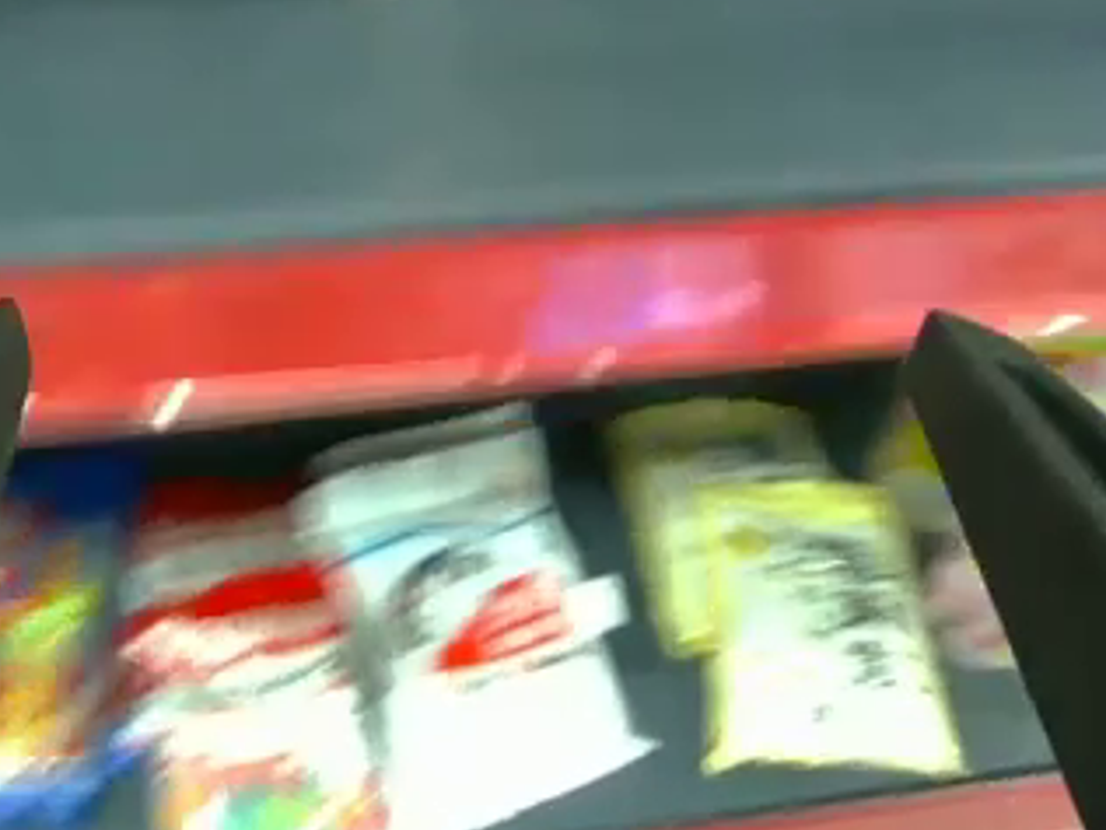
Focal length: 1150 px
Is it left or right that the yellow-printed packet at (824, 681) needs to move in order to be horizontally centred in the image?
Left.
Looking at the gripper camera image, is the yellow-printed packet at (824, 681) wider than 30 cm? (yes/no)
No.
